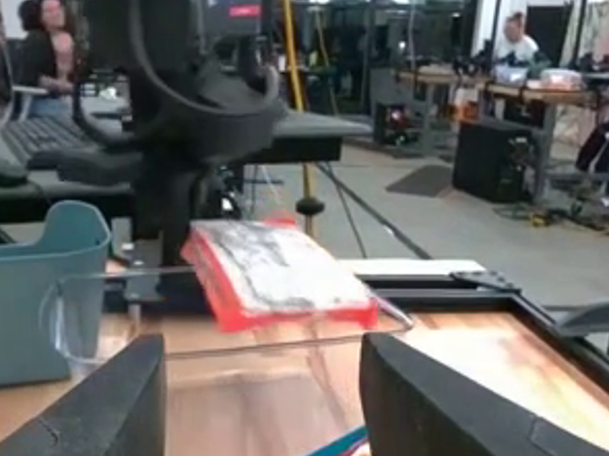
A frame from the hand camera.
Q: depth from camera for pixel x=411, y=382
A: 8.7 centimeters
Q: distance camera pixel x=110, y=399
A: 7.8 centimeters
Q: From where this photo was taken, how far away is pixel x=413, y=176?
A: 508.6 centimeters
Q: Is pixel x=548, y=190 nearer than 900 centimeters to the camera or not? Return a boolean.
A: true
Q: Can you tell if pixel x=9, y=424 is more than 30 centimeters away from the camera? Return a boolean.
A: true
